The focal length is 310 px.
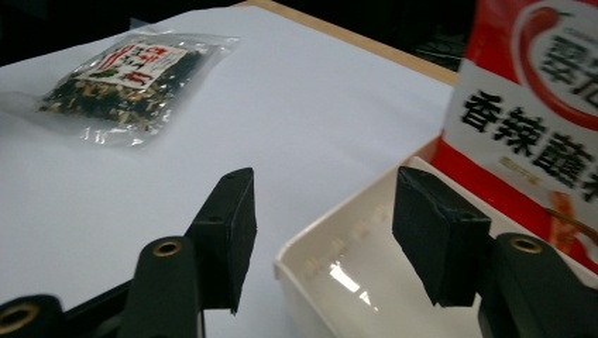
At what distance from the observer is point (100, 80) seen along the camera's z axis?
379 millimetres

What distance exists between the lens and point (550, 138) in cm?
18.0

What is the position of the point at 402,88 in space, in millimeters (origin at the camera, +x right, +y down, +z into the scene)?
(139, -109, 410)

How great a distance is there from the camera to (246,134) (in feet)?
1.147

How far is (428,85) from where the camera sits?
414mm

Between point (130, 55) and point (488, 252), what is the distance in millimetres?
499

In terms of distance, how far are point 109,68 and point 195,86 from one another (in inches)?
4.54

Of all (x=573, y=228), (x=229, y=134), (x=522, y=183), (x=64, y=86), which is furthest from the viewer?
(x=64, y=86)

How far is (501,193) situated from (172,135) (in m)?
0.320

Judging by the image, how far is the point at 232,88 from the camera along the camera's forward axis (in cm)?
41.4

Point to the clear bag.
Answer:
(134, 78)

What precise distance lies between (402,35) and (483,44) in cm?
164.8

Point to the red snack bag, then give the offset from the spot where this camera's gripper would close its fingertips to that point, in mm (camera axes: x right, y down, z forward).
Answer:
(543, 106), offset (136, -44, 67)

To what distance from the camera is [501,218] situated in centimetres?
20.1

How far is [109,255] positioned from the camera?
0.250 m

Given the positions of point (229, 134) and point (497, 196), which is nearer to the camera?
point (497, 196)

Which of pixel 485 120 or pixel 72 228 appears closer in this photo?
pixel 485 120

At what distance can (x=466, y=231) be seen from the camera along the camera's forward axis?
69mm

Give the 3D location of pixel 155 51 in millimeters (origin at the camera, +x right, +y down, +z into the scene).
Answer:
(-211, -174, 450)
